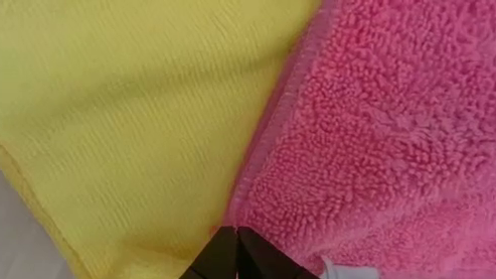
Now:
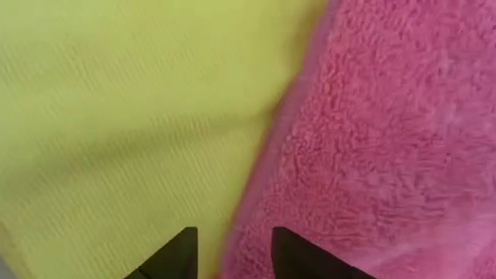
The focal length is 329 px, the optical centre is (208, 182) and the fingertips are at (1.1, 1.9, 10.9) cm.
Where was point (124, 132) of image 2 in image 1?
[126, 71]
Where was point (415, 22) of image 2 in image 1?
out of view
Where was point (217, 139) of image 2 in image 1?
[223, 80]
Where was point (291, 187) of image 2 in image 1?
[309, 134]
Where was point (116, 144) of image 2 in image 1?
[118, 83]
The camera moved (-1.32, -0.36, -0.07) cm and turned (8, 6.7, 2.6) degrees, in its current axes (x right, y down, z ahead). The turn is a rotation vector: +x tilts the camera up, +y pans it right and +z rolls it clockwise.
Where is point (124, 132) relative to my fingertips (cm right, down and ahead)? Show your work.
Match in image 1: (126, 71)
Lens distortion: small
With the camera's turn undone = (126, 71) rotated by (-8, -6.7, -2.6) degrees = (83, 122)
Disparity in x = 83 - 124 = -41 px
Pixels from centre = 83 - 208 = -125 px
Depth = (focal length × move right - pixels from centre × move ahead) / disparity = (329 × (-1.32) - (-125) × (-0.07)) / (-41) = (-434.28 - 8.75) / (-41) = -443.03 / (-41) = 10.8 cm
Right of the camera = (x - centre x) × depth / focal length = (124 - 208) × 10.8 / 329 = -2.8 cm
Down from the camera = (y - centre y) × depth / focal length = (132 - 182) × 10.8 / 329 = -1.6 cm
From the fingertips = (right, down, depth) - fingertips = (-2.8, -1.6, 10.8) - (1.1, 1.9, 10.9) = (-3.9, -3.5, -0.1) cm
Would the fingertips close on that exact spot? no
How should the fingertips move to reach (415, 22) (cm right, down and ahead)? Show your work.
Match in image 1: out of view, so can't triangulate
Depth ≈ 13.1 cm
Right of the camera ≈ 8.4 cm
Down from the camera ≈ -6.5 cm
From the fingertips = (right, down, depth) - fingertips = (8.4, -6.5, 13.1) - (1.1, 1.9, 10.9) = (7.3, -8.4, 2.2) cm
Would the fingertips close on that exact spot? no
